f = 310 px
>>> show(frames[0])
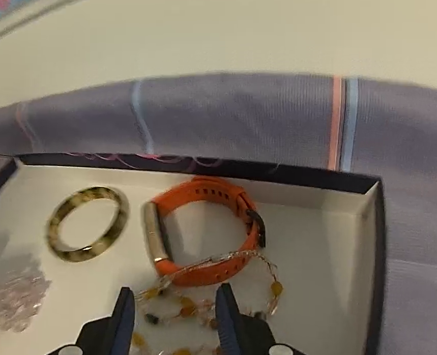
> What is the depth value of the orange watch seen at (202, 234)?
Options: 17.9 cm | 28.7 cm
17.9 cm
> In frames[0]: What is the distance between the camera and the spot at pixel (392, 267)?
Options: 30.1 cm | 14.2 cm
14.2 cm
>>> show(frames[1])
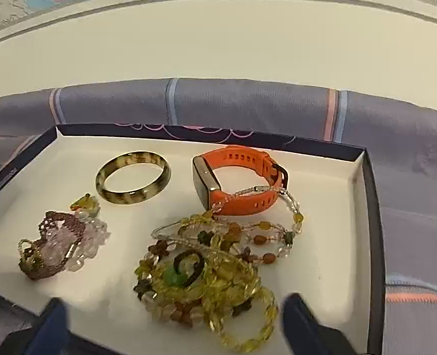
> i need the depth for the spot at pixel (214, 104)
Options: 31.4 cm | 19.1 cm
31.4 cm
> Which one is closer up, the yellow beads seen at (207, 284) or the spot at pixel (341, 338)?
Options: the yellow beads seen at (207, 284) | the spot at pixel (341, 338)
the spot at pixel (341, 338)
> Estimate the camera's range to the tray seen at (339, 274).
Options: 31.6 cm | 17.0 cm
17.0 cm
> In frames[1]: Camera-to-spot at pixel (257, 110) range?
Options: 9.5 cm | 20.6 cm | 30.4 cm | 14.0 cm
30.4 cm
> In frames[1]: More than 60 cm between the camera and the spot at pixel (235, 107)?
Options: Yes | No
No
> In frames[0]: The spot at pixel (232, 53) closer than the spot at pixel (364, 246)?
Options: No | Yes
No
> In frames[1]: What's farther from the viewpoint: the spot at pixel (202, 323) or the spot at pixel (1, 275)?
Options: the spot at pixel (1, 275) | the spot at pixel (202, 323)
the spot at pixel (1, 275)
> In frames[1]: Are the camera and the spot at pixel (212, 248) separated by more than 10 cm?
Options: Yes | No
Yes
